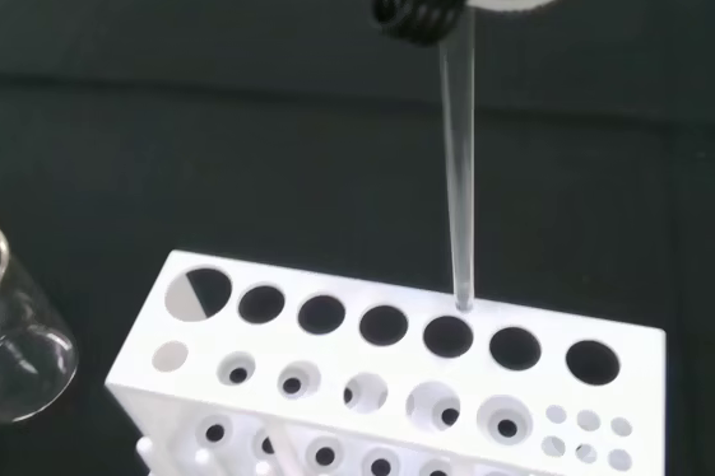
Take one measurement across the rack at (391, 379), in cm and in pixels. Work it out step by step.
Physical span: about 23.4 cm
Opposite edges: (114, 363), (664, 363)
Span in pixels = 664 - 114 = 550 px
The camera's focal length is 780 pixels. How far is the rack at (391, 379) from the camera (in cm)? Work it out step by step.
Distance = focal length * physical span / span in pixels = 780 * 23.4 / 550 = 33.2 cm
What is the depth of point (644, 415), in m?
0.308
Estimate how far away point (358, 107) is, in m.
0.565
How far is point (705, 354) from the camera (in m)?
0.420
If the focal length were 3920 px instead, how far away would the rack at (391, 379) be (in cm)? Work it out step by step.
Distance = focal length * physical span / span in pixels = 3920 * 23.4 / 550 = 166.8 cm
